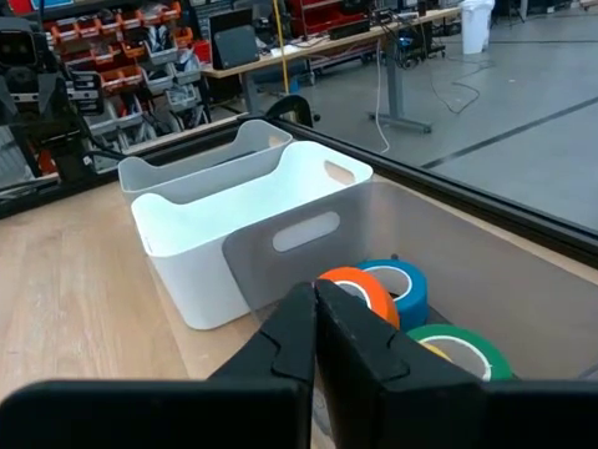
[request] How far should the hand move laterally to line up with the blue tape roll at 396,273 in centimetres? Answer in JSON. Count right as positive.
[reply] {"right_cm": 8.2}
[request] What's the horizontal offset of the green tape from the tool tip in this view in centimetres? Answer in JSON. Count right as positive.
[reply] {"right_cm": 10.0}
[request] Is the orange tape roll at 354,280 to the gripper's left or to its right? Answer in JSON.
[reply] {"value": "right"}
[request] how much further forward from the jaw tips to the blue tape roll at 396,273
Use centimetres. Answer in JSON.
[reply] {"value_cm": 16.9}
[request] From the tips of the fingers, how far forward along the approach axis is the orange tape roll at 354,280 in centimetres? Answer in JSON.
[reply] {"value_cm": 13.7}
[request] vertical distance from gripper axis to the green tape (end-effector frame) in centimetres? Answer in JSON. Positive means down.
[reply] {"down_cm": 8.8}
